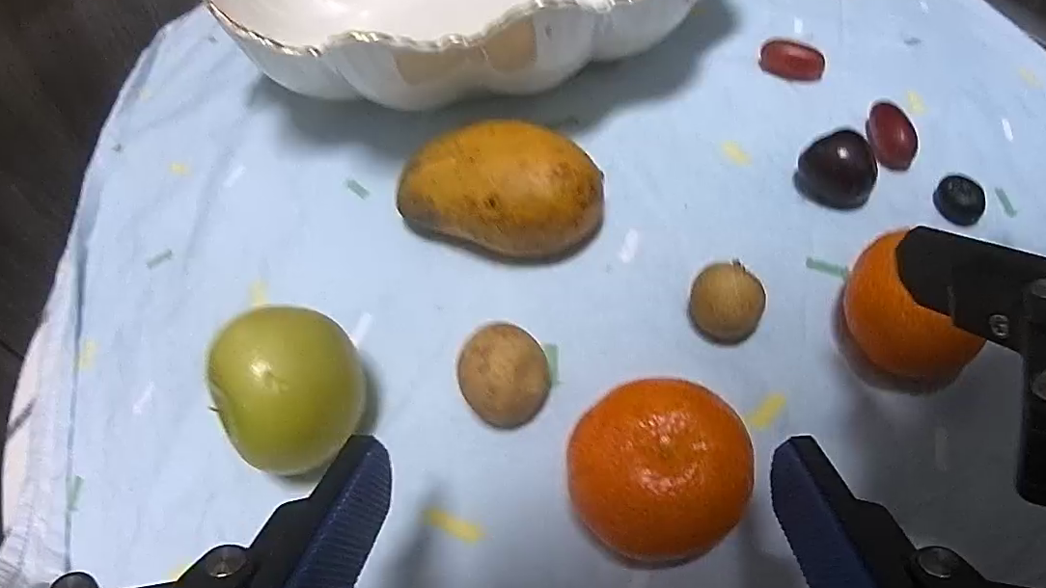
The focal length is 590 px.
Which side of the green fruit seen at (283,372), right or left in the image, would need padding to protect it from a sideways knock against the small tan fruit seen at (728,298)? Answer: right
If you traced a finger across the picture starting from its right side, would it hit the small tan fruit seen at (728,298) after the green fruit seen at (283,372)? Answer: no
